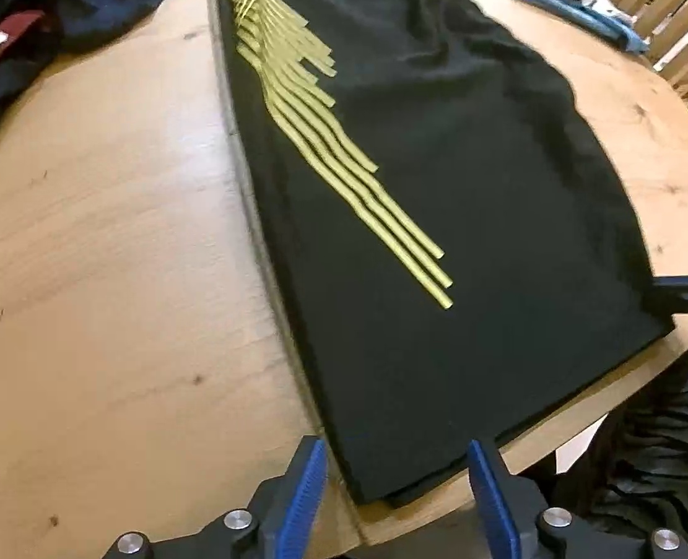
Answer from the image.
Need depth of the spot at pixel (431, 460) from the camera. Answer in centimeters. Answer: 13.7 cm.
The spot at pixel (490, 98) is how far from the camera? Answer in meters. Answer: 0.222 m.
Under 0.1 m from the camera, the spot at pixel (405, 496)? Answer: No.
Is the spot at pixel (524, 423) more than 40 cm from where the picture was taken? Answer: No.
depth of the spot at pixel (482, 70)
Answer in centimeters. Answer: 23.3 cm.
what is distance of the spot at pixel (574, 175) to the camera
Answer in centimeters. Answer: 20.2 cm.
